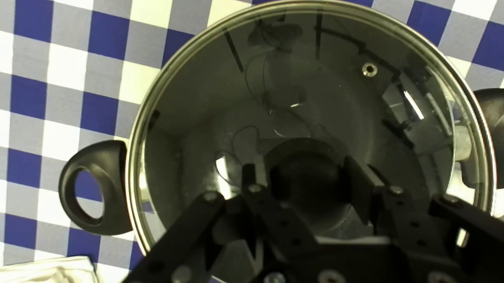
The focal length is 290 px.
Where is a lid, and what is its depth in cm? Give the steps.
Pixel: (310, 76)
Endpoints: (132, 136), (471, 94)
Size in pixels = sqrt((471 - 132)^2 + (136 - 94)^2) = 342 px
Physical size: about 23.1 cm
Depth = focal length * physical size / size in pixels = 290 * 23.1 / 342 = 19.6 cm
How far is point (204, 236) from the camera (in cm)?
9.9
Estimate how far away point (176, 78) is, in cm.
21.0
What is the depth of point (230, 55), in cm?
20.7
